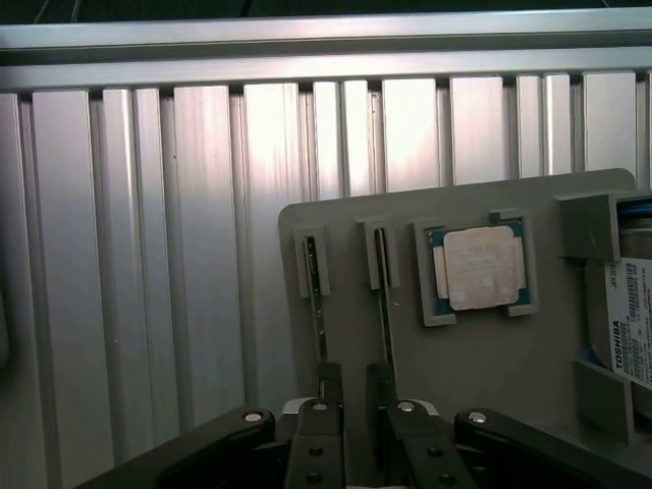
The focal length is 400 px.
[request] The square silver processor — how wide is it in reality?
1: 0.022 meters
2: 0.049 meters
[reply] 2
